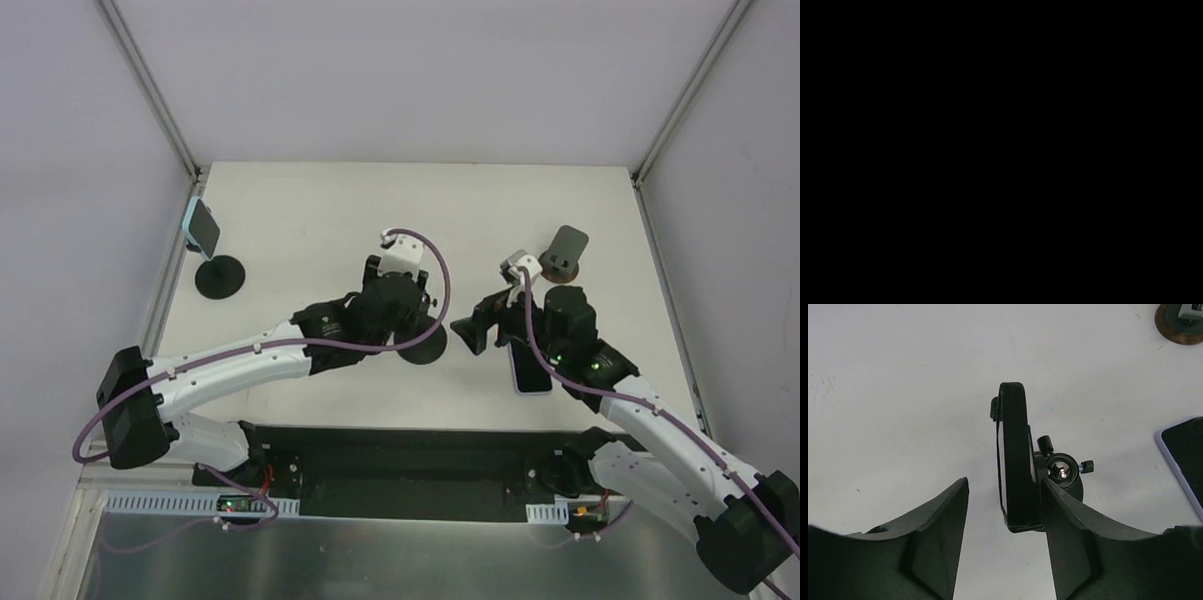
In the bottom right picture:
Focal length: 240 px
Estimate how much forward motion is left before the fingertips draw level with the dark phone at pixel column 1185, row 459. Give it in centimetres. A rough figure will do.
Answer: 13 centimetres ahead.
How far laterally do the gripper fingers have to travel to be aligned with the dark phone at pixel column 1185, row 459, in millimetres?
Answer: My estimate is 251 millimetres to the right.
